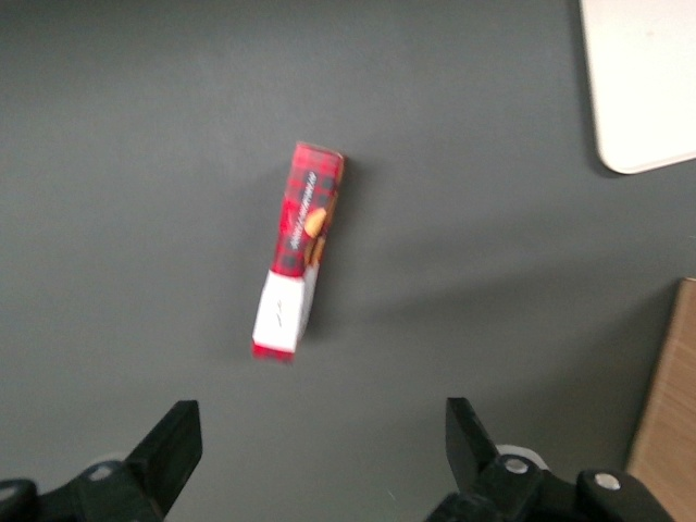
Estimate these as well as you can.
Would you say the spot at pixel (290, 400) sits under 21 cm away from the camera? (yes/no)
No.
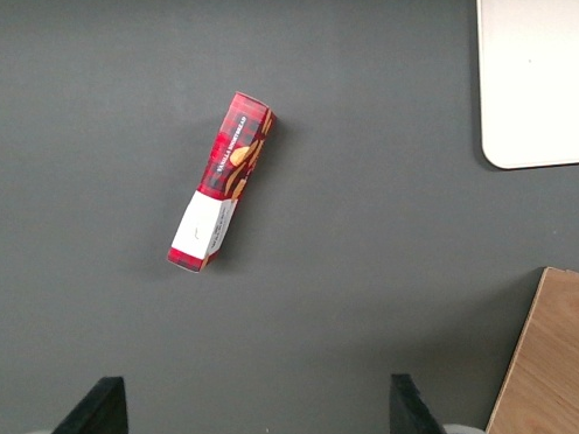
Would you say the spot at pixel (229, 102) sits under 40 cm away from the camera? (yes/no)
No.
